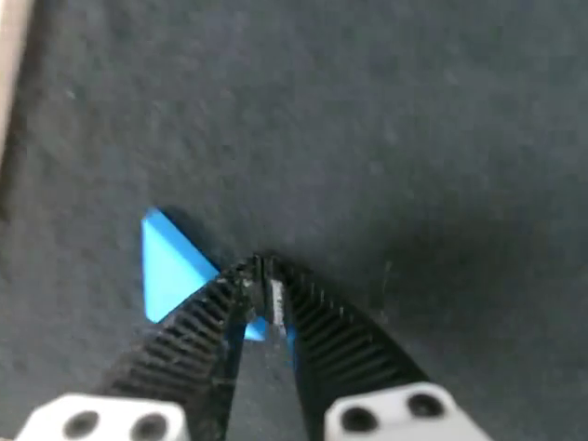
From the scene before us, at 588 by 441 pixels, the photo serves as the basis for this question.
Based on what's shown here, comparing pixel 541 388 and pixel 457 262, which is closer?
pixel 457 262

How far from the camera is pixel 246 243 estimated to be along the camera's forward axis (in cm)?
11.6

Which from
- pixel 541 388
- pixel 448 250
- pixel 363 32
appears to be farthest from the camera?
pixel 541 388

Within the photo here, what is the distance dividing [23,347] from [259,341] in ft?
0.32

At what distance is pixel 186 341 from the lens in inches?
3.75

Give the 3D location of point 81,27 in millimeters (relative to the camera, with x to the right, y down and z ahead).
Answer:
(-46, -42, 91)

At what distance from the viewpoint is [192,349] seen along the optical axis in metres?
0.09

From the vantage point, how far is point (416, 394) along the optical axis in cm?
8.0

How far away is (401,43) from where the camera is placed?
3.21 inches

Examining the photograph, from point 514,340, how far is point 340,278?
0.05 metres

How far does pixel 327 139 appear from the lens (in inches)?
3.77

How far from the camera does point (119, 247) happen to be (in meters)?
0.12

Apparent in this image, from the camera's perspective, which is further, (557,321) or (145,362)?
(557,321)

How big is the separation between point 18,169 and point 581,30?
0.13 m

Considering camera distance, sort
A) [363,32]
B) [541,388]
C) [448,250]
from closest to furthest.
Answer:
[363,32] → [448,250] → [541,388]

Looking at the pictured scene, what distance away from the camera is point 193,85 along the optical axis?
0.09 metres

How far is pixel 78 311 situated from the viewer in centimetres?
14.5

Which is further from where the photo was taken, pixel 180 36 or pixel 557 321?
pixel 557 321

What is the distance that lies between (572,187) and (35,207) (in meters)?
0.14

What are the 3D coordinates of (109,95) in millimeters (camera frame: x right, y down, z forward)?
(-43, -29, 99)

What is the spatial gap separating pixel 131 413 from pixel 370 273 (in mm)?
67

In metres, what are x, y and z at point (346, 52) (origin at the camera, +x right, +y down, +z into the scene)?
(0.011, -0.034, 0.084)
